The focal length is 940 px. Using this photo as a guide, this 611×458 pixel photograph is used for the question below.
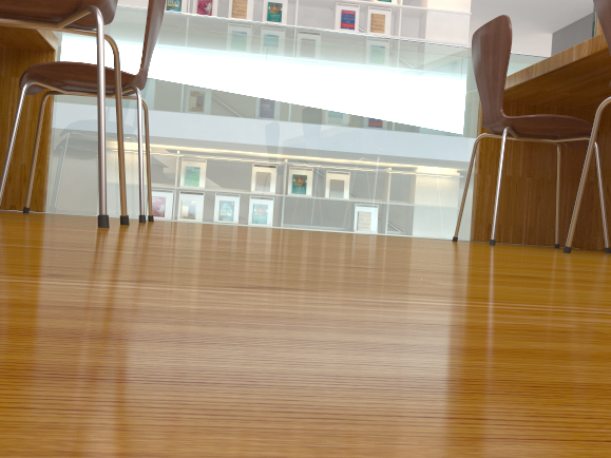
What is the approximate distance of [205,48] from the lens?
11.4ft

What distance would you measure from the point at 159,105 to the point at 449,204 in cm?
117

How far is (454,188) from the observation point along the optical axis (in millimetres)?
3667

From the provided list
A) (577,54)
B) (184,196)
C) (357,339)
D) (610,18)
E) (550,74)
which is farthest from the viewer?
(184,196)

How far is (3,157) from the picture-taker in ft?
10.7

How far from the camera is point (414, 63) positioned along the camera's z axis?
3.63 meters

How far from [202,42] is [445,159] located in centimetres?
104

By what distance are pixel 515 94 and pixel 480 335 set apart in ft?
10.8

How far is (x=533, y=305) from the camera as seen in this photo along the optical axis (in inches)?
16.1

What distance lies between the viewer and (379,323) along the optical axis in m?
0.29

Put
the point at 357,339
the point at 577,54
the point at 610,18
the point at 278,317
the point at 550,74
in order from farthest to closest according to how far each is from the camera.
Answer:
the point at 550,74 > the point at 577,54 > the point at 610,18 > the point at 278,317 > the point at 357,339

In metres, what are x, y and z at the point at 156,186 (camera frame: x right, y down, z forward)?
(-0.54, -0.16, 3.45)

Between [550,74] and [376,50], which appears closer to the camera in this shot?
[550,74]

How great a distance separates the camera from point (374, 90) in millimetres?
3597

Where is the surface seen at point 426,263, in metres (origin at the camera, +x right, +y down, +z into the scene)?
(0.11, 0.03, 0.85)

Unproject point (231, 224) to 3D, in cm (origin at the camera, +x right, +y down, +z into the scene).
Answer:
(-27, -2, 351)

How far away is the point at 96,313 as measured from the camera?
270 mm

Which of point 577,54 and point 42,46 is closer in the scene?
point 577,54

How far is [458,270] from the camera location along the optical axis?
732 millimetres

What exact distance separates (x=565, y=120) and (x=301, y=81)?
1.16 m

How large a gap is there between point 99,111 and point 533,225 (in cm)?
248

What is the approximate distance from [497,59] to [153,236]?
6.19 feet

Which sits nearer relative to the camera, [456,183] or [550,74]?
[550,74]
